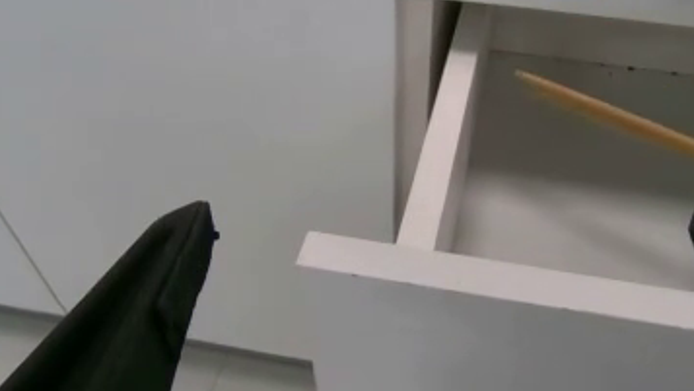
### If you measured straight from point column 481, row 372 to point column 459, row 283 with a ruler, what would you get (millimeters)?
About 47mm.

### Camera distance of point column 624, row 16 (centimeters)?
Depth: 32.1cm.

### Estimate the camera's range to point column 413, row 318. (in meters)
Depth: 0.223m.

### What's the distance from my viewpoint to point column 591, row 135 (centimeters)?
50.8cm from the camera.

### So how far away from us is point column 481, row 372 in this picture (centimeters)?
Roughly 23.5cm from the viewpoint.

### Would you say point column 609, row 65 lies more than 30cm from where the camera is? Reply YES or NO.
YES

